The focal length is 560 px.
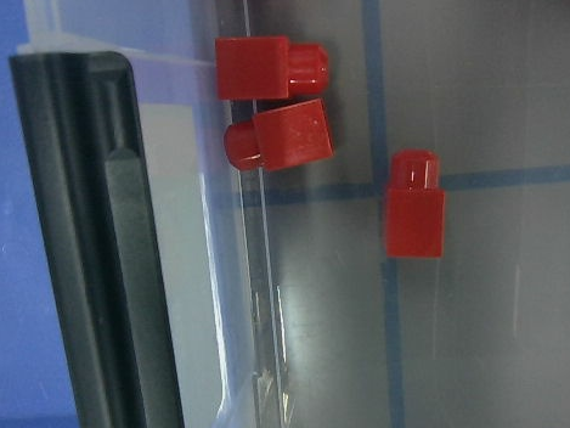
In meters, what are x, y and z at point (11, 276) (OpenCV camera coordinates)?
(-0.169, 0.039, 0.356)

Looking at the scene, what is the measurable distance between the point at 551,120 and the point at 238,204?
18.6 centimetres

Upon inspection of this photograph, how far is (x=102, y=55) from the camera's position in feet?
0.54

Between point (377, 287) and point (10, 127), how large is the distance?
9.32 inches

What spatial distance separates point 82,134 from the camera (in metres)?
0.16

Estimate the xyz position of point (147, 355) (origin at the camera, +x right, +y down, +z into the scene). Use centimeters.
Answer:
(-4.4, 4.5, 17.9)

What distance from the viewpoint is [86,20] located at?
179 millimetres

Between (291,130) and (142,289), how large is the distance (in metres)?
0.14

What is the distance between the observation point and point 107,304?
0.17 metres

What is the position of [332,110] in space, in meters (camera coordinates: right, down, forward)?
(0.027, -0.059, 0.324)

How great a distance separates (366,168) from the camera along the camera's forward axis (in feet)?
1.08

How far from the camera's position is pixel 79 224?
6.57 inches

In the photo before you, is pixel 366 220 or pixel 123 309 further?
pixel 366 220

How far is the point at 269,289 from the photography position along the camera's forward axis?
0.34 metres

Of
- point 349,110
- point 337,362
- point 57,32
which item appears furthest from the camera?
point 337,362

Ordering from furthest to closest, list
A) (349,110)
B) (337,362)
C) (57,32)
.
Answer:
(337,362)
(349,110)
(57,32)

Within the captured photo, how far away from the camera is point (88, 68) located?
0.16 m

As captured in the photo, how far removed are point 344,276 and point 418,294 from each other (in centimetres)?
4.7

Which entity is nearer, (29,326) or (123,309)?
(123,309)

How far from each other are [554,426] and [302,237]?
0.20m

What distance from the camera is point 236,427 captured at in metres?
0.32

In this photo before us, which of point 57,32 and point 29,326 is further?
point 29,326

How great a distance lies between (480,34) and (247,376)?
24.0 centimetres
